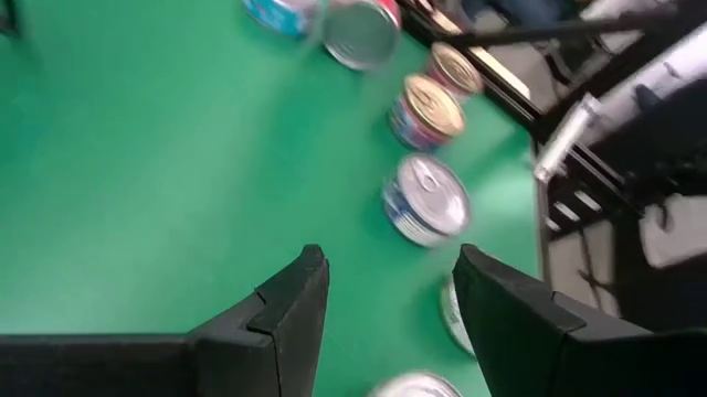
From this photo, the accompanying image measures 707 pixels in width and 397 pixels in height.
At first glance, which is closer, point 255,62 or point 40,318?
point 40,318

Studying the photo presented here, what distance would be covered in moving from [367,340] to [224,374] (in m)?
0.24

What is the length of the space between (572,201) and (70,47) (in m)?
0.76

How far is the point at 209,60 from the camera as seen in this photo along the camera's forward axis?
31.8cm

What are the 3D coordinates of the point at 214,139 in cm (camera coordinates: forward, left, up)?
(27.9, 11.1, 4.9)

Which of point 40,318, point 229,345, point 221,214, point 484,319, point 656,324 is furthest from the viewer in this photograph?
point 656,324

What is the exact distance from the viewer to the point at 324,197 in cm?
30.8

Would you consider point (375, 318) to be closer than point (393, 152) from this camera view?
Yes

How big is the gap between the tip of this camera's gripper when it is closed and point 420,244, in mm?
227

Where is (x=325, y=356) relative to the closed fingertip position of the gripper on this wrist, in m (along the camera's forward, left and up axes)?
(0.130, 0.031, -0.085)

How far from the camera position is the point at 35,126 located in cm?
21.6

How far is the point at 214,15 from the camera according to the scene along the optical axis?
1.154 feet

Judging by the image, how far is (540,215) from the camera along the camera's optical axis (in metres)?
0.50

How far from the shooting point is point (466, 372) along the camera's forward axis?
29.5 cm

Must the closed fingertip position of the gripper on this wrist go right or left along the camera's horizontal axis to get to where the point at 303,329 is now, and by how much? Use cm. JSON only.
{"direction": "left", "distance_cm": 2.1}

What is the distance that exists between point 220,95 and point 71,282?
7.16 inches

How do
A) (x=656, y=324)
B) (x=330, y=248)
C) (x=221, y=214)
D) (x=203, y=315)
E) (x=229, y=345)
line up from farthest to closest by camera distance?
1. (x=656, y=324)
2. (x=330, y=248)
3. (x=221, y=214)
4. (x=203, y=315)
5. (x=229, y=345)

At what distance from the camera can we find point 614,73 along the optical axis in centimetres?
52.4

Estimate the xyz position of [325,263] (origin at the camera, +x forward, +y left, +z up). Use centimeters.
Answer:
(9.7, 0.9, -1.7)

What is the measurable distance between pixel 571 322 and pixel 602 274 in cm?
266.4

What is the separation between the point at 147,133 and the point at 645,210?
796 mm

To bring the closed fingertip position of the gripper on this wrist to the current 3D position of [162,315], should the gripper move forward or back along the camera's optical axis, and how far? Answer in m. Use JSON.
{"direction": "forward", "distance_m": 0.092}

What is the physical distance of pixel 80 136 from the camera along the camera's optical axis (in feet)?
0.74

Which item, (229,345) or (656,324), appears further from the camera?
(656,324)

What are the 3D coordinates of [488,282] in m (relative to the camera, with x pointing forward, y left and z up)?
(0.081, -0.030, -0.018)

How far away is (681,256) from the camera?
1.88m

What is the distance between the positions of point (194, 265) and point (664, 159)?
77.6 centimetres
